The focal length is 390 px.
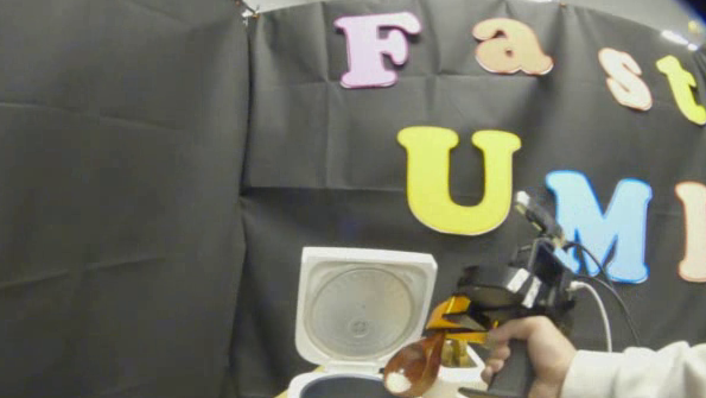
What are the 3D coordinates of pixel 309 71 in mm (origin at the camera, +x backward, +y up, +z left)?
(-1318, 526, 125)

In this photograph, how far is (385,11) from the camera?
1.258 m

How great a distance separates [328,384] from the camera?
0.644 meters

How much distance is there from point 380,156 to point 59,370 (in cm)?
110.3

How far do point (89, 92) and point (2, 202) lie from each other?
0.367 meters

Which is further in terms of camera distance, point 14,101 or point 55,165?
point 55,165

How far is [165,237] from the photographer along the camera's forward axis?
92.7 centimetres

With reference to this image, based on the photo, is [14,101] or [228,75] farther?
[228,75]

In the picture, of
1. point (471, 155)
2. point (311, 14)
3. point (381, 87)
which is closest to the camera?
point (471, 155)

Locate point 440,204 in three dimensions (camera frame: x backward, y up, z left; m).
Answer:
(-1.092, -0.012, -0.259)

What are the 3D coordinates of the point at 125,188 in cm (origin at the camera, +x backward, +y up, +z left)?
(-80.1, 4.5, 54.5)

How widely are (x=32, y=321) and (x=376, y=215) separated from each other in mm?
971

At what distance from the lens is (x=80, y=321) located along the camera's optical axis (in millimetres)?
642

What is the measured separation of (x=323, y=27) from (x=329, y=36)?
0.059 m

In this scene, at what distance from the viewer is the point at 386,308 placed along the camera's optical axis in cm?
71.6

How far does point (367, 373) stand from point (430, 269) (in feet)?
0.856

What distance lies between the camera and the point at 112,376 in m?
0.708

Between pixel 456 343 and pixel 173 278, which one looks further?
pixel 173 278

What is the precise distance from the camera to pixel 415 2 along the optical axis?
1215 mm

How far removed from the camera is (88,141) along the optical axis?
69.5 cm

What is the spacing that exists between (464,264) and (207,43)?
44.61 inches

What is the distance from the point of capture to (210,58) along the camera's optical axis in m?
1.157

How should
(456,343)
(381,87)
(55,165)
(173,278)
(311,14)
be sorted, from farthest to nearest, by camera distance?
(311,14), (381,87), (173,278), (456,343), (55,165)
